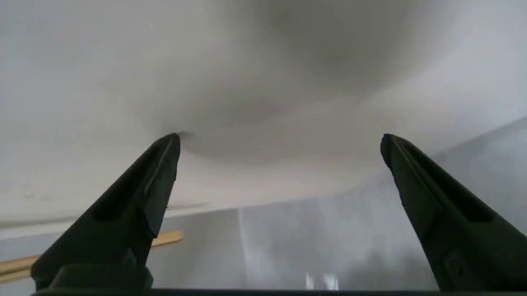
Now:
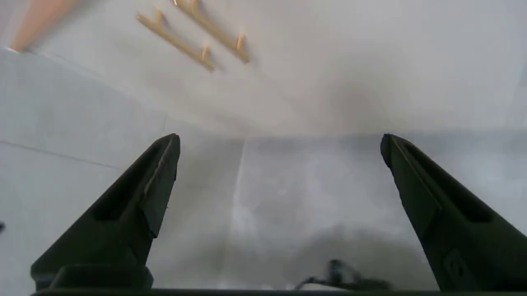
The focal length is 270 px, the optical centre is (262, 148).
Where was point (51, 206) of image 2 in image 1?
out of view
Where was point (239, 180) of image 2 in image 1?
[239, 220]
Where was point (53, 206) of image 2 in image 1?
out of view
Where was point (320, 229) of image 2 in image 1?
[351, 260]
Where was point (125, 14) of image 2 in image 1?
out of view
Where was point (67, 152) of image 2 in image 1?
out of view
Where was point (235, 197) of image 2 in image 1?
[240, 241]
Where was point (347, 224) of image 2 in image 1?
[382, 249]
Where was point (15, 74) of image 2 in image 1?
out of view
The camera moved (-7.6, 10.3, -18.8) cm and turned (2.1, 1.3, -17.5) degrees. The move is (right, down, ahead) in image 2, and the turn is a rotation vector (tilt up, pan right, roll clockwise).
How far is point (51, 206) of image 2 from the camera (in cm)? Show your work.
Same point in image 1: out of view, so can't triangulate
Depth ~ 62.1 cm
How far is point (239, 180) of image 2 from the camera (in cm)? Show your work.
Same point in image 1: (239, 220)
Lens distortion: small
Without the rotation = (239, 220) rotated by (-2.1, -1.3, 17.5) degrees = (210, 219)
Shift in y = 219 - 180 = 39 px
Pixels from centre = 219 - 148 = 71 px
Depth = (focal length * move down - pixels from centre * move ahead) / shift = (270 * 10.3 - 71 * (-18.8)) / 39 = (2781 - (-1334.8)) / 39 = 4115.8 / 39 = 105.5 cm
